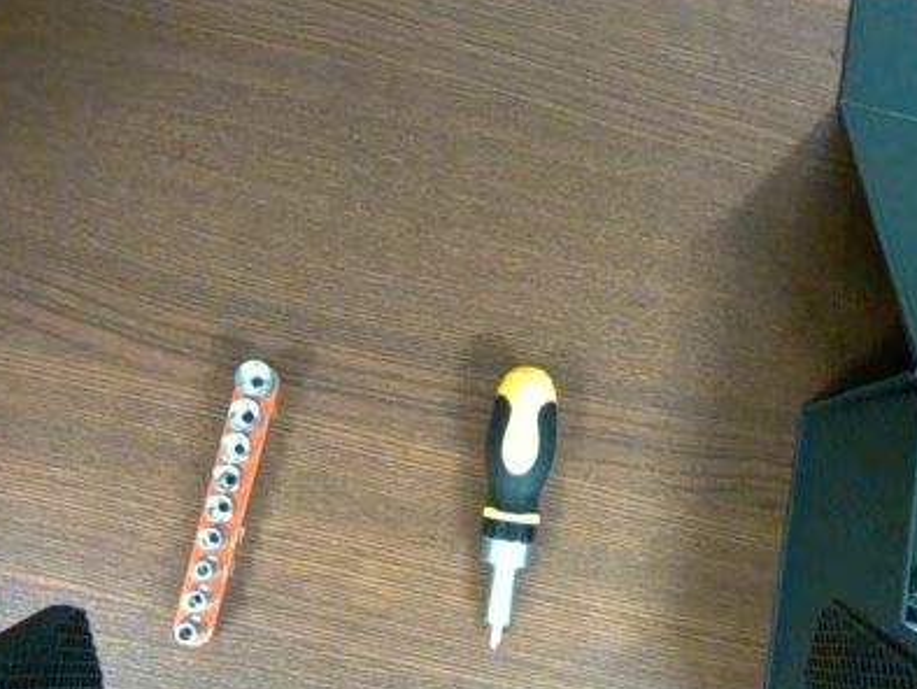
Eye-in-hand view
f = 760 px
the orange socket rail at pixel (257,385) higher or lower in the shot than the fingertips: higher
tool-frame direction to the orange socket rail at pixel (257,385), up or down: down
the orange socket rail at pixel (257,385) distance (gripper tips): 247 millimeters
